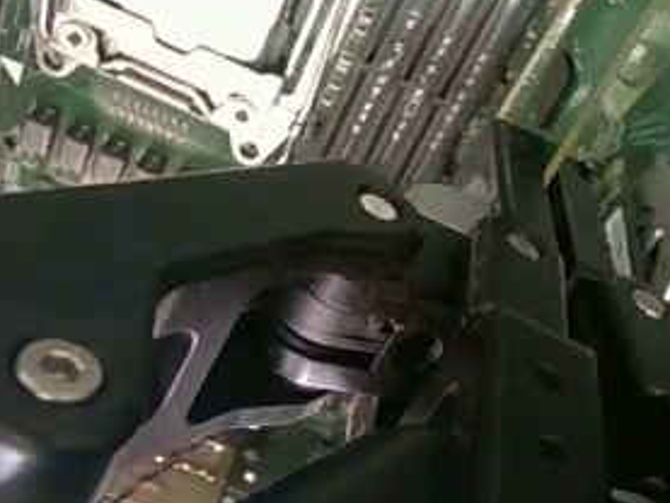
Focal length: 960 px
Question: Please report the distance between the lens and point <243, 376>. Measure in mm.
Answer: 110 mm

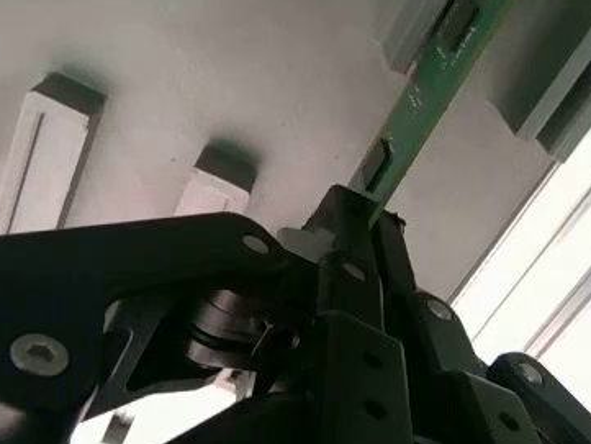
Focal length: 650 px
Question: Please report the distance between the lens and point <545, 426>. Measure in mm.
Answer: 110 mm

